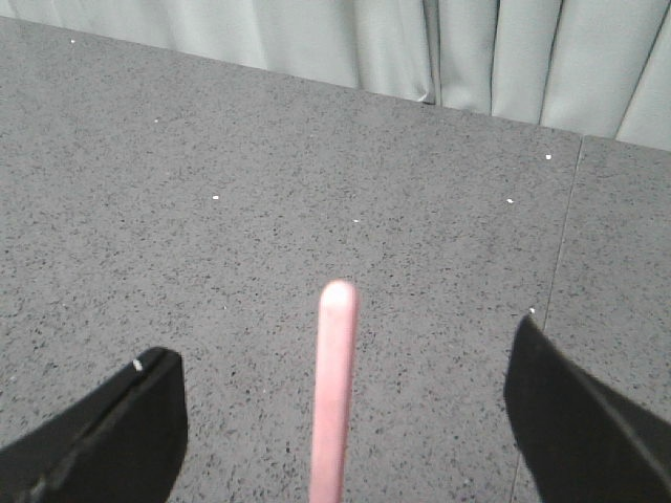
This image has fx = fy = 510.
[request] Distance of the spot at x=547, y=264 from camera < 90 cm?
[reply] yep
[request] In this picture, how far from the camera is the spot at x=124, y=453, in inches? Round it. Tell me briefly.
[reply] The camera is separated from the spot at x=124, y=453 by 3 in.
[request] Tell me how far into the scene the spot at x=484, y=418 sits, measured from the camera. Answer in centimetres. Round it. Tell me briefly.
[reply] The spot at x=484, y=418 appears at a camera distance of 30 cm.
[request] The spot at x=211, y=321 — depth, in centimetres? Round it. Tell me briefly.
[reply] From where the picture was taken, the spot at x=211, y=321 is about 36 cm away.
